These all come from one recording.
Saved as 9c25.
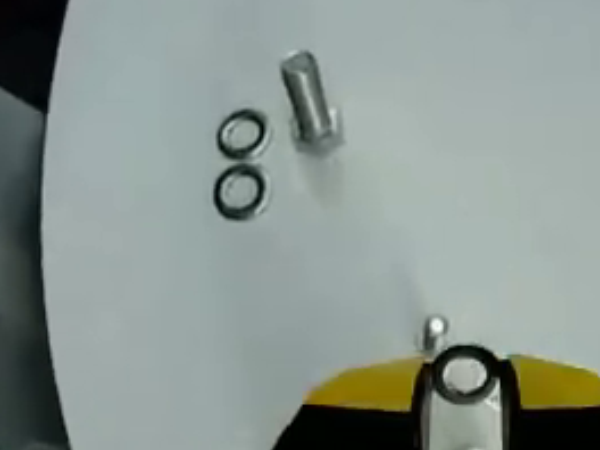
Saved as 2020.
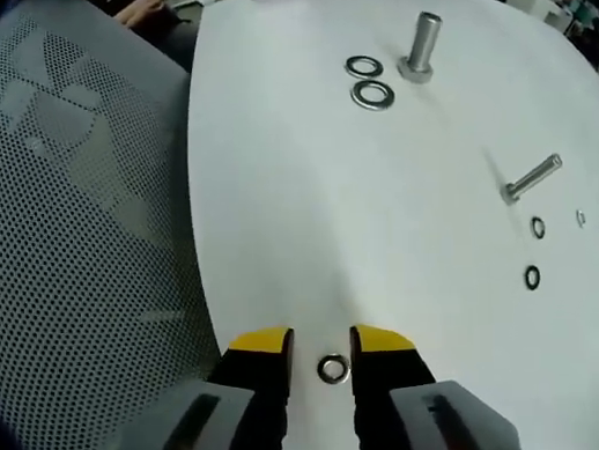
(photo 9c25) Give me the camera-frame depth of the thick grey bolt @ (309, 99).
24.8 cm.
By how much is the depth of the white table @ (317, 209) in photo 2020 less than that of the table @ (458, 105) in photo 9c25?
12.9 cm.
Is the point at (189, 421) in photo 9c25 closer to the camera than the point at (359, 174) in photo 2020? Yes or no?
No.
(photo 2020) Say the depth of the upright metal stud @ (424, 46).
14.2 cm.
